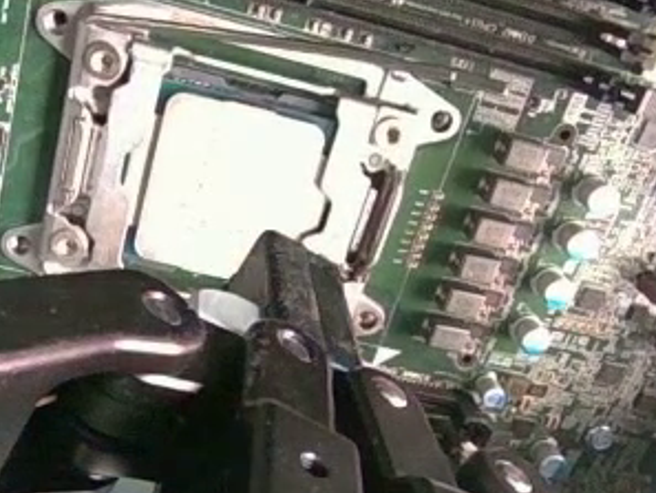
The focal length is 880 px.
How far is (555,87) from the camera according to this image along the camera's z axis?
227 mm

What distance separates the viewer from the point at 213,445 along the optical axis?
0.358ft

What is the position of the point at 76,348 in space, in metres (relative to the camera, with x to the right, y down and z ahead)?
(-0.028, 0.011, 0.095)

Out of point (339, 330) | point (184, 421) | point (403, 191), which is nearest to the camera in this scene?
point (184, 421)

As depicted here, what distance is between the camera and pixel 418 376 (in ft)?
0.831

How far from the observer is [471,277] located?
0.773ft

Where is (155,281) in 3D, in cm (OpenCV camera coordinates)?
(-2.3, 0.5, 11.5)

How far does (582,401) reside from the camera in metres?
0.266

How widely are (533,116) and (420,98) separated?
0.030 metres

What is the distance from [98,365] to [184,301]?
0.76 inches

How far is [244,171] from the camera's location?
0.213 m

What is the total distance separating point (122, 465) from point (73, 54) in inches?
4.81

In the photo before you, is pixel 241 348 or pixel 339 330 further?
pixel 339 330

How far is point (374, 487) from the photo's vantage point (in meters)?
0.106

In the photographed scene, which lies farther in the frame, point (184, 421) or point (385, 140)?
point (385, 140)

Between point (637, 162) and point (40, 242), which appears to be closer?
point (40, 242)

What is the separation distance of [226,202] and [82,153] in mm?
36

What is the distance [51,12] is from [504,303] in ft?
0.461

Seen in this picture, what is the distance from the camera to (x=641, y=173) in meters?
0.239

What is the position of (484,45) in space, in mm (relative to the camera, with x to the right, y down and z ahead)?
(36, -47, 216)

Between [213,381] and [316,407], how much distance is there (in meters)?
0.015

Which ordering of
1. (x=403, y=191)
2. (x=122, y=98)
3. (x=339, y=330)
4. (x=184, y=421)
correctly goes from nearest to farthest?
(x=184, y=421) → (x=339, y=330) → (x=122, y=98) → (x=403, y=191)

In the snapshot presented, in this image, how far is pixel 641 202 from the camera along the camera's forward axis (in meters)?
0.243
